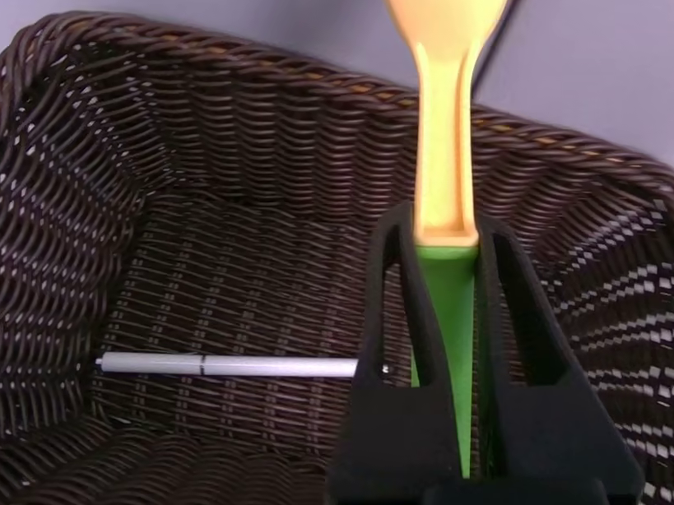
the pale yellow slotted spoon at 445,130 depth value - 12.5 centimetres
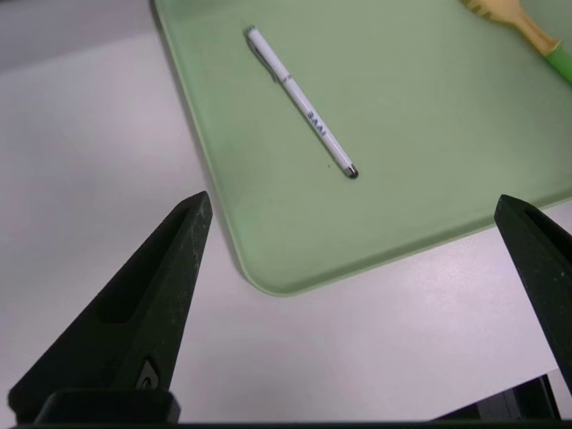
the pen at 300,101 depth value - 29.7 centimetres
